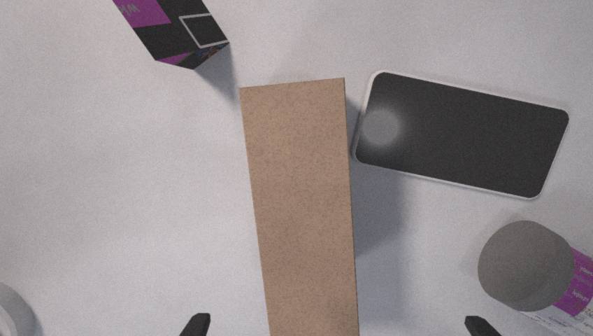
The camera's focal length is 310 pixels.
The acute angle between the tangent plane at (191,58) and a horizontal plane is 90 degrees.
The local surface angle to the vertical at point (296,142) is 90 degrees.
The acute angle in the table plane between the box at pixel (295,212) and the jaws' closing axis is 84 degrees.
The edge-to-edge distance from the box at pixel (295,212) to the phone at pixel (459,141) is 12 mm.
